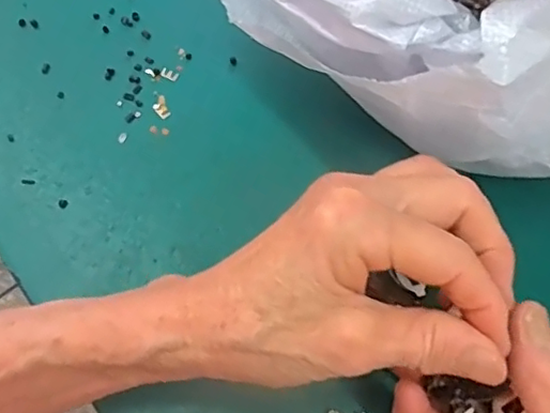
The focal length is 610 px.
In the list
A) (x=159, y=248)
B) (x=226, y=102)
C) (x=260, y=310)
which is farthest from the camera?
(x=226, y=102)

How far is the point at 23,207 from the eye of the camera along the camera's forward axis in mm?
311

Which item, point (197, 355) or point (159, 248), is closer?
point (197, 355)

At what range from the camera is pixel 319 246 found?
8.39 inches

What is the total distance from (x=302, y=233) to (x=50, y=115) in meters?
0.192

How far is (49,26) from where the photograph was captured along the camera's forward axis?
0.362 m

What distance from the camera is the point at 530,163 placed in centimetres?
29.3

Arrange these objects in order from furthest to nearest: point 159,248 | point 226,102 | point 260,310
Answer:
1. point 226,102
2. point 159,248
3. point 260,310

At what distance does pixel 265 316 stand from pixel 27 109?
0.671 ft

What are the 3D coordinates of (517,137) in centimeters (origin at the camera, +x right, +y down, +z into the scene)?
(10.3, -3.1, 26.9)

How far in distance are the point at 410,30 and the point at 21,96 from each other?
0.223 meters

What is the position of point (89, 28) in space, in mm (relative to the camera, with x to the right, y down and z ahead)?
(-116, -111, 361)

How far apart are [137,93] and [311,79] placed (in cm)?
10.2

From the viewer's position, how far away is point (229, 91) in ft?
1.153

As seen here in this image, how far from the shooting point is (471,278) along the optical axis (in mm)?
221

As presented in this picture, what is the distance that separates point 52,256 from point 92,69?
4.56 inches

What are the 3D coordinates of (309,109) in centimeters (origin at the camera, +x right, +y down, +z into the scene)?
(1.9, -5.6, 34.2)

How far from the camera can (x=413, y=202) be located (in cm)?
23.7

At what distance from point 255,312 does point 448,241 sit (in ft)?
0.235

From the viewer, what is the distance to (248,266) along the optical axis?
0.230m

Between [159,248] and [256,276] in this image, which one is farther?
[159,248]

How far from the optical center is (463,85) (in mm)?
232
